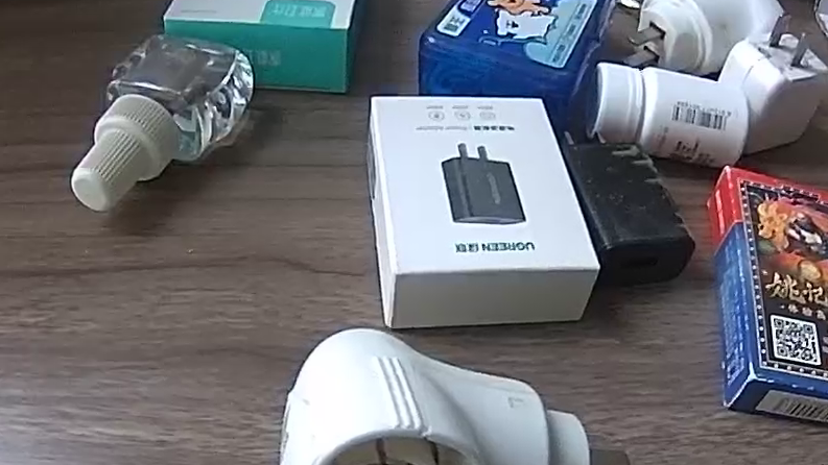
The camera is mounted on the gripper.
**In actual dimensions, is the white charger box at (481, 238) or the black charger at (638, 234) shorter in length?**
The black charger.

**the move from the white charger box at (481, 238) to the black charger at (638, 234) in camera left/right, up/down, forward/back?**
Right: 4.9 centimeters, up: 0.3 centimeters, forward: 1.3 centimeters.

